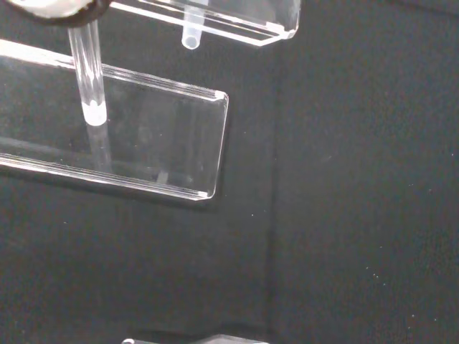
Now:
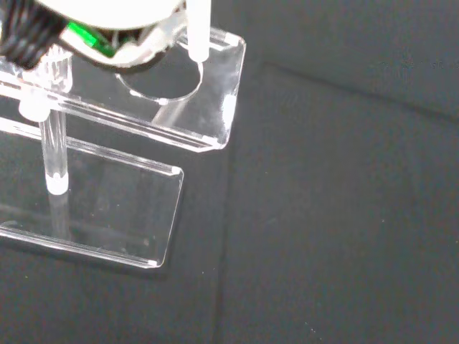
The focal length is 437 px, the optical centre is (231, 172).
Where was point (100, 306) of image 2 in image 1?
[151, 240]
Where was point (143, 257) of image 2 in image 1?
[192, 189]
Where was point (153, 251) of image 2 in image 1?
[203, 182]
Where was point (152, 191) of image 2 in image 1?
[195, 119]
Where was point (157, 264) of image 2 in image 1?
[208, 196]
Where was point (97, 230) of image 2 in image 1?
[141, 162]
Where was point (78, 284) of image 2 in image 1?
[127, 219]
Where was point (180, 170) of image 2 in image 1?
[224, 94]
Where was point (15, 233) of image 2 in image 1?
[56, 168]
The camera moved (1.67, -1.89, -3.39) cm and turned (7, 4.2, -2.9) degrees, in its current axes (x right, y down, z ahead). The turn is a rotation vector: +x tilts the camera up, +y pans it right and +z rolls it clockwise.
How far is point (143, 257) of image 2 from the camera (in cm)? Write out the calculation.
Match in image 1: (192, 189)
Lens distortion: small
Corrected for the turn = (192, 189) rotated by (-7, -4.2, 2.9) degrees = (157, 241)
Parallax in y = 241 - 257 = -16 px
Pixels from centre = 241 - 172 = 69 px
Depth = (focal length * move down - pixels from centre * move ahead) / parallax = (437 * (-1.89) - 69 * (-3.39)) / (-16) = (-825.93 - (-233.91)) / (-16) = -592.02 / (-16) = 37.0 cm
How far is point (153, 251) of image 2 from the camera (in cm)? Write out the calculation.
Match in image 1: (203, 182)
Lens distortion: small
Corrected for the turn = (203, 182) rotated by (-7, -4.2, 2.9) degrees = (168, 234)
Parallax in y = 234 - 251 = -17 px
Pixels from centre = 234 - 172 = 62 px
Depth = (focal length * move down - pixels from centre * move ahead) / parallax = (437 * (-1.89) - 62 * (-3.39)) / (-17) = (-825.93 - (-210.18)) / (-17) = -615.75 / (-17) = 36.2 cm
